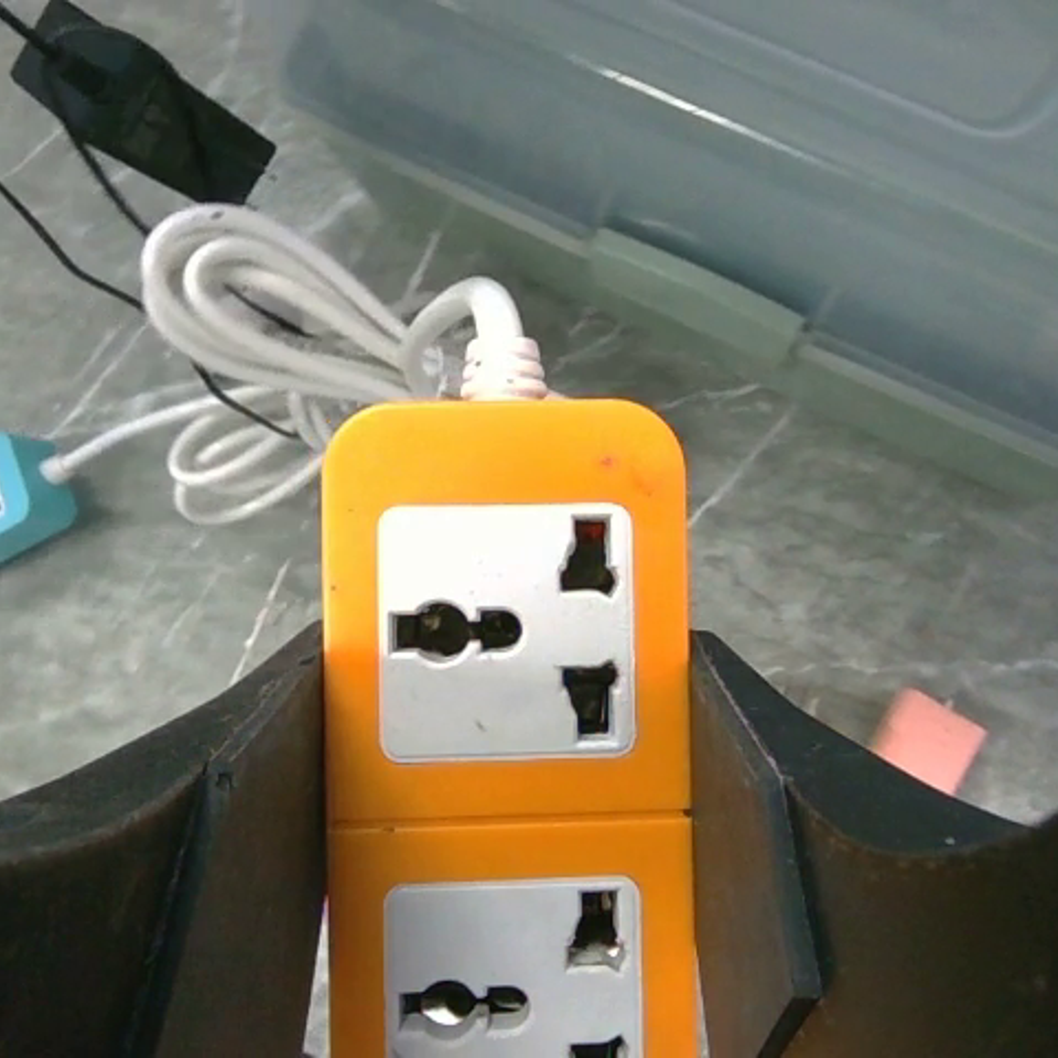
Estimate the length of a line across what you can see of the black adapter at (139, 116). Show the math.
Real size ≈ 3.3 cm
Endpoints: (116, 159), (168, 64)
Size in pixels = sqrt((168 - 116)^2 + (159 - 64)^2) = 108 px
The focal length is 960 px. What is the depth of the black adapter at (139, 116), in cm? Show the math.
Depth = focal length * real size / size in pixels = 960 * 3.3 / 108 = 29.3 cm
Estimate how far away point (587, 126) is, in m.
0.34
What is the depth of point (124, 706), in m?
0.50
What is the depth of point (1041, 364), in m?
0.34
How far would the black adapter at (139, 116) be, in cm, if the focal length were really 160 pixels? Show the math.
Depth = focal length * real size / size in pixels = 160 * 3.3 / 108 = 4.9 cm
